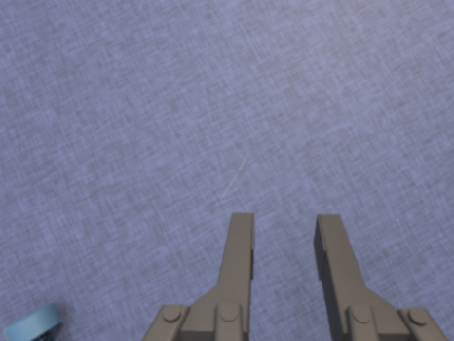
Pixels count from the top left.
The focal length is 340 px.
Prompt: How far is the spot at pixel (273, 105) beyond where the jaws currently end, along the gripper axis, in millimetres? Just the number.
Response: 153

